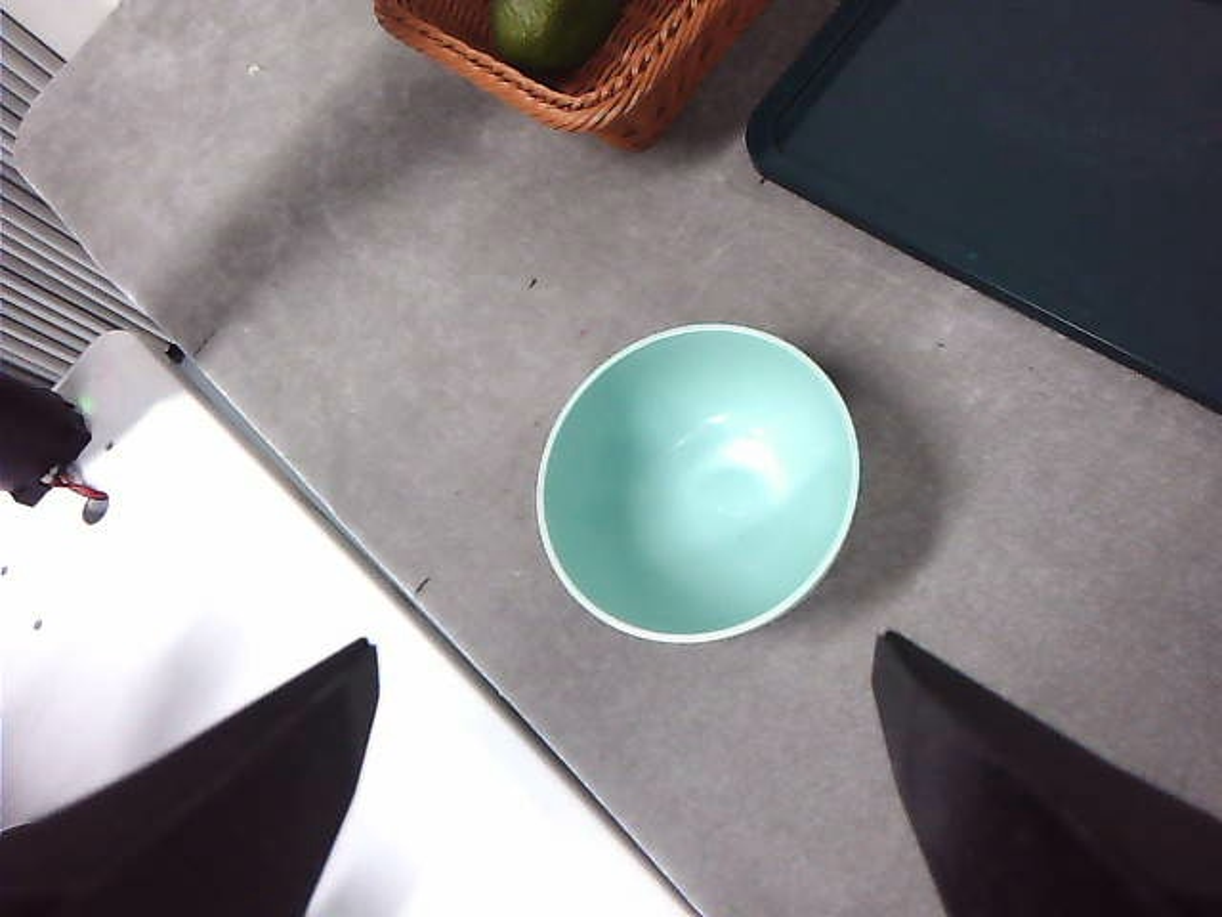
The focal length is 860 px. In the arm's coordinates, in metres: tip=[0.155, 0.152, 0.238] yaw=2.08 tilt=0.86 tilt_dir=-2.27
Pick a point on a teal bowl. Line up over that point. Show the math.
Teal bowl: at (697, 472)
Going straight down, the gripper lands at: (859, 770)
Gap right in the image ≈ -0.053 m
Gap up in the image ≈ 0.119 m
Image right, in the arm's axes = (cos(yaw), sin(yaw)) = (cos(2.08), sin(2.08)) = (-0.487, 0.873)
Image up, in the arm's axes = (-sin(yaw), cos(yaw)) = (-0.873, -0.487)
Move = gap right × image right + gap up × image up = -0.053 × (-0.487, 0.873) + 0.119 × (-0.873, -0.487) = (-0.078, -0.104) m
Target = tip + move = (0.155, 0.152) + (-0.078, -0.104) = (0.077, 0.048) m
Length of the move = √((-0.078)² + (-0.104)²) = 0.130 m
Lined up to begin with (within 0.02 m)? 0.130 ≥ 0.02, so no
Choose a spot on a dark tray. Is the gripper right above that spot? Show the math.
Dark tray: at (1024, 144)
Going straight down, the gripper lands at: (859, 770)
Gap right in the image ≈ 0.093 m
Gap up in the image ≈ 0.243 m
Image right, in the arm's axes = (cos(yaw), sin(yaw)) = (cos(2.08), sin(2.08)) = (-0.487, 0.873)
Image up, in the arm's axes = (-sin(yaw), cos(yaw)) = (-0.873, -0.487)
Move = gap right × image right + gap up × image up = 0.093 × (-0.487, 0.873) + 0.243 × (-0.873, -0.487) = (-0.257, -0.037) m
Target = tip + move = (0.155, 0.152) + (-0.257, -0.037) = (-0.102, 0.115) m
Length of the move = √((-0.257)² + (-0.037)²) = 0.260 m
Lined up (within 0.02 m)? 0.260 ≥ 0.02, so no
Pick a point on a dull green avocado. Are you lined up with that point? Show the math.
Dull green avocado: at (537, 33)
Going straight down, the gripper lands at: (859, 770)
Gap right in the image ≈ -0.114 m
Gap up in the image ≈ 0.347 m
Image right, in the arm's axes = (cos(yaw), sin(yaw)) = (cos(2.08), sin(2.08)) = (-0.487, 0.873)
Image up, in the arm's axes = (-sin(yaw), cos(yaw)) = (-0.873, -0.487)
Move = gap right × image right + gap up × image up = -0.114 × (-0.487, 0.873) + 0.347 × (-0.873, -0.487) = (-0.247, -0.269) m
Target = tip + move = (0.155, 0.152) + (-0.247, -0.269) = (-0.092, -0.117) m
Length of the move = √((-0.247)² + (-0.269)²) = 0.365 m
Lined up (within 0.02 m)? 0.365 ≥ 0.02, so no
